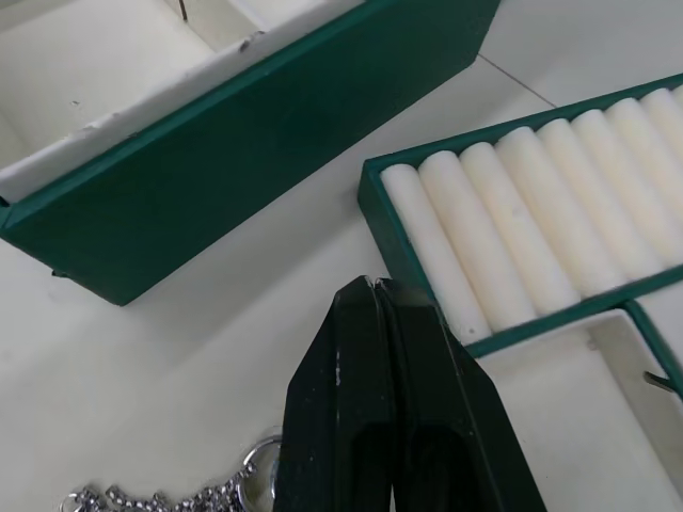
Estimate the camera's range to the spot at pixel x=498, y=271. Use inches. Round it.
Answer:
Looks like 5 inches.
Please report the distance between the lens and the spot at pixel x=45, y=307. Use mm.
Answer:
Its depth is about 121 millimeters.
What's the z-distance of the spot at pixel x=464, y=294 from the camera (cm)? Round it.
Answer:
It's roughly 12 centimeters from the lens.
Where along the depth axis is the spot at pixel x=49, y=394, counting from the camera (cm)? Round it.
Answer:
It's 11 centimeters away.
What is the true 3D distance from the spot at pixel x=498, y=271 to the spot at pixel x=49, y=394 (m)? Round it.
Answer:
approx 0.13 meters
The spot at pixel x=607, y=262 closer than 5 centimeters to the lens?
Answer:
No.
